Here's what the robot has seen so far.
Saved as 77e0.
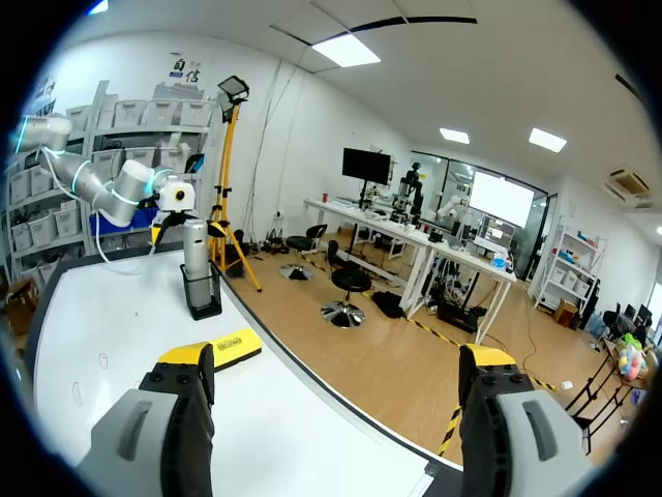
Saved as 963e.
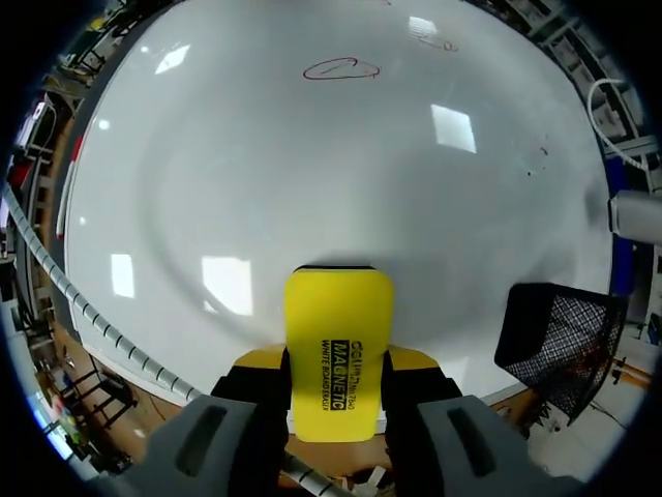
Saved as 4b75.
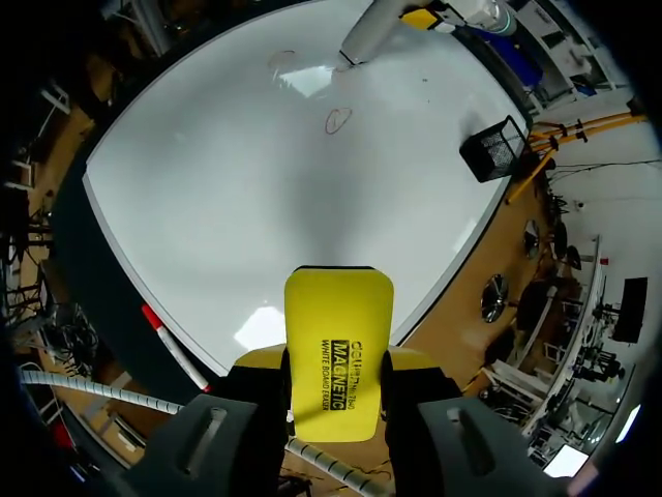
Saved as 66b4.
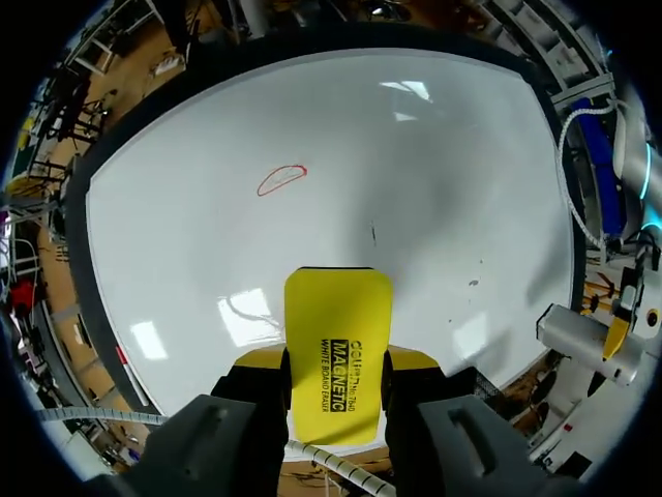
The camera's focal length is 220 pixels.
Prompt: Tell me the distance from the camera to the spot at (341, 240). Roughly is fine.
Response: 0.2 m

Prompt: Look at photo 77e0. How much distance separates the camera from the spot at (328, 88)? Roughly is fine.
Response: 2.7 m

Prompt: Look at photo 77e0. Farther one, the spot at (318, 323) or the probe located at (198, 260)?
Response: the spot at (318, 323)

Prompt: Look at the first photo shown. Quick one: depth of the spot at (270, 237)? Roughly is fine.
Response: 3.0 m

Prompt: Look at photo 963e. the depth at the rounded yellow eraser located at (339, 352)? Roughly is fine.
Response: 0.1 m

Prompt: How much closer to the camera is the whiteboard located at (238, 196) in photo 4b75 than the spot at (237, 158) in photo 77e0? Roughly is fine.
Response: 2.0 m

